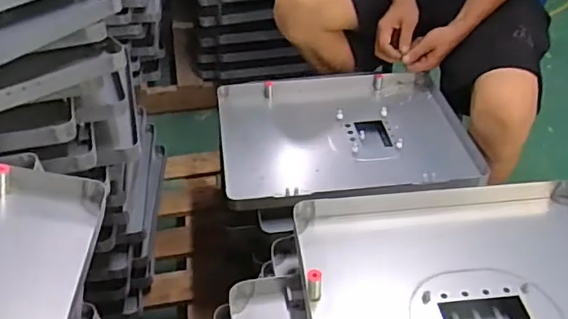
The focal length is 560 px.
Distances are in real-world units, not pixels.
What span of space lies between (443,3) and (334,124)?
0.383 metres

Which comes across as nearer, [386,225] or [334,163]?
[386,225]

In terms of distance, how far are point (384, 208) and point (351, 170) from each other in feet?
0.954

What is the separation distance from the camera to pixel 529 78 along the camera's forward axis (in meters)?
0.997

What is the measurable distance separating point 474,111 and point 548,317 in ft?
1.886

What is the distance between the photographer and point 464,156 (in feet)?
3.381

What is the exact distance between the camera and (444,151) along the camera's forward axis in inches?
40.90

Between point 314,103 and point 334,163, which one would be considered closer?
point 334,163

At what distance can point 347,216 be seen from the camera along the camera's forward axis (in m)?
0.748

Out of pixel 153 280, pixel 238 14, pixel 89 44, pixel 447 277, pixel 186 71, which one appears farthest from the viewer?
pixel 186 71

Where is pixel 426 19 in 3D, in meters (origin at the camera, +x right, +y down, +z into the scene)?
(0.315, -0.312, 1.248)

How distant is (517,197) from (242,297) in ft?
1.109

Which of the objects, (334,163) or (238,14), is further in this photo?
(238,14)

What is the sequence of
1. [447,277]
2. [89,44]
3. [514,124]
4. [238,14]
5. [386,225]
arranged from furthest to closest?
[238,14] > [514,124] > [89,44] > [386,225] > [447,277]

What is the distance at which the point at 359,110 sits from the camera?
3.743 ft

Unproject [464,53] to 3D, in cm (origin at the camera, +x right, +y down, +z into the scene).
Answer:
(37.7, -22.2, 117.4)

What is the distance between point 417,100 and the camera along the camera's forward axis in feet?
3.876

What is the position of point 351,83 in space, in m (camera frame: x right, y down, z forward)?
(0.147, -0.166, 1.229)

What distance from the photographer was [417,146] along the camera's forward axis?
1.056m

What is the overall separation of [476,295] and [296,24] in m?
0.737

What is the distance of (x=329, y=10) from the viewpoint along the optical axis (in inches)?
45.25

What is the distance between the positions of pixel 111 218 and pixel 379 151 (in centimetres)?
50.6

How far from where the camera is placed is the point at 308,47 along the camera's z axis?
1.183 meters
